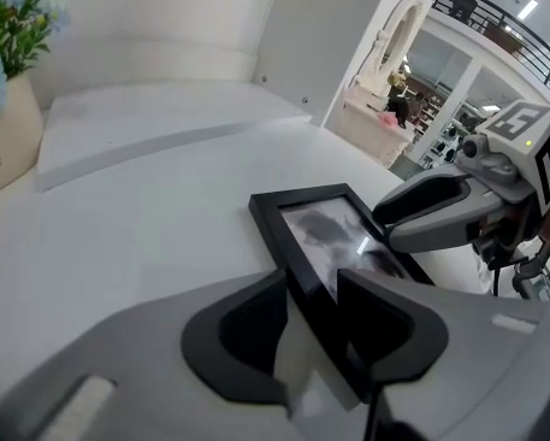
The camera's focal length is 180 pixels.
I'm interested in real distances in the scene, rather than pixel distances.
The straight-line distance between point x=212, y=69 and point x=361, y=186 is 380 mm.
The straight-line distance between point x=370, y=86 and point x=324, y=216 is 1102 mm.
The straight-line distance between point x=483, y=207 and point x=289, y=69 is 414 mm.
Along the camera's viewing axis, point x=289, y=69 is 307 mm out.
